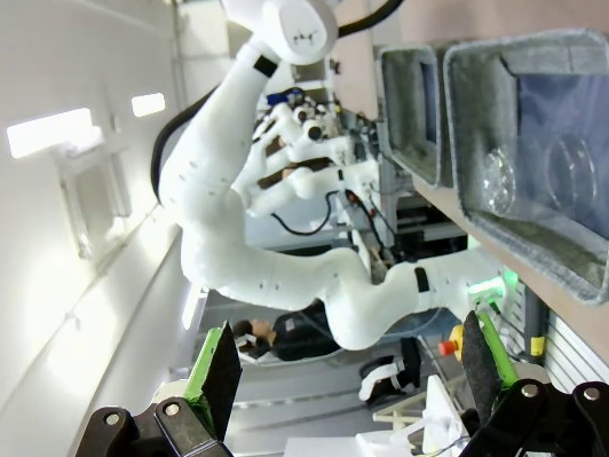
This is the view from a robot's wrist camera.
Identify the one closer to the camera: the point at [33, 316] or the point at [261, 443].
the point at [33, 316]

Identify the one closer to the camera: the point at [303, 371] or the point at [110, 290].
the point at [110, 290]

Identify the one closer to the camera: the point at [329, 383] or the point at [129, 361].
the point at [129, 361]

How far into the scene is the point at [41, 65], counting from the camera?
2.15 m

Give the 3D distance separating the point at [129, 361] and the point at [329, 383].
1.81 m

How far apart are the point at [41, 65] and the point at [261, 443] in real space, point to point?
3.25 m

